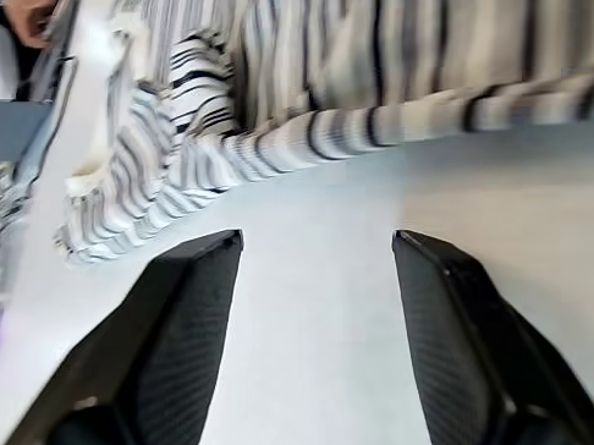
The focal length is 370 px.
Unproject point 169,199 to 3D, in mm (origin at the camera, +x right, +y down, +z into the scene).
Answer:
(-66, -12, 200)

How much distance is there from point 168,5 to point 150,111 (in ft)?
0.368

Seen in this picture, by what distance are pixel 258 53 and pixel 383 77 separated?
0.088 m

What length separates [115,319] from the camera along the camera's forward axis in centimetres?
6.3

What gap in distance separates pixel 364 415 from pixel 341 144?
0.077m

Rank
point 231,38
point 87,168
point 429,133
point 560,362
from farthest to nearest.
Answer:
1. point 87,168
2. point 231,38
3. point 429,133
4. point 560,362

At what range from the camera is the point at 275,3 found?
0.579ft

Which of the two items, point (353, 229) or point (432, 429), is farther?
point (353, 229)

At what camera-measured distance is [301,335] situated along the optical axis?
0.128 m

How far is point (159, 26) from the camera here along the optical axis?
292mm

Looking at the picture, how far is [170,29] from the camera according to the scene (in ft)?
0.897

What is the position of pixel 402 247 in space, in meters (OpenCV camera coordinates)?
(0.024, 0.006, 0.081)

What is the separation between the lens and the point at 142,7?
33.5 centimetres

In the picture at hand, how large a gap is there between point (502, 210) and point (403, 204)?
27 mm

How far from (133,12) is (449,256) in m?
0.387

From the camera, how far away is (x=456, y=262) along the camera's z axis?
0.067 meters

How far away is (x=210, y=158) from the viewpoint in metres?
0.155

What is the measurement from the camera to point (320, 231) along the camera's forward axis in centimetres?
12.9

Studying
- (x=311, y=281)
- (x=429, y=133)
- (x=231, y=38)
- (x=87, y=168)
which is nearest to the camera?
(x=429, y=133)

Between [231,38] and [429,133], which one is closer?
[429,133]

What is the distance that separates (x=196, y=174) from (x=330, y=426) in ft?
0.373

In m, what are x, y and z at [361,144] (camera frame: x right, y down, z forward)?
(0.017, -0.021, 0.099)
